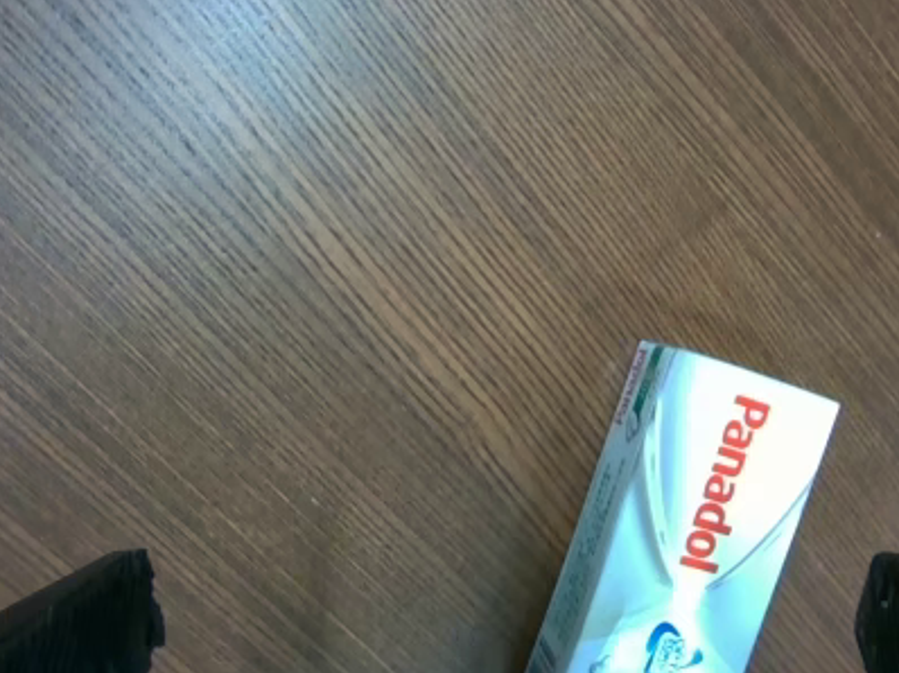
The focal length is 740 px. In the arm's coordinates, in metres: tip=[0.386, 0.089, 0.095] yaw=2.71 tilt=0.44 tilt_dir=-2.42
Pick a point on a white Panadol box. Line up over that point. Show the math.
White Panadol box: pixel (719, 430)
Going straight down, the gripper lands at: (437, 431)
Gap right in the image: about 0.071 m
Gap up in the image: about 0.003 m
Image right, in the arm's axes = (cos(yaw), sin(yaw)) = (cos(2.71), sin(2.71)) = (-0.908, 0.418)
Image up, in the arm's axes = (-sin(yaw), cos(yaw)) = (-0.418, -0.908)
Move = gap right * image right + gap up * image up = 0.071 * (-0.908, 0.418) + 0.003 * (-0.418, -0.908) = (-0.066, 0.027) m
New position = tip + move = (0.386, 0.089) + (-0.066, 0.027) = (0.320, 0.116) m
Distance to move = sqrt((-0.066)^2 + 0.027^2) = 0.071 m
Lined up before the move (within 0.02 m)? 0.071 >= 0.02, so no
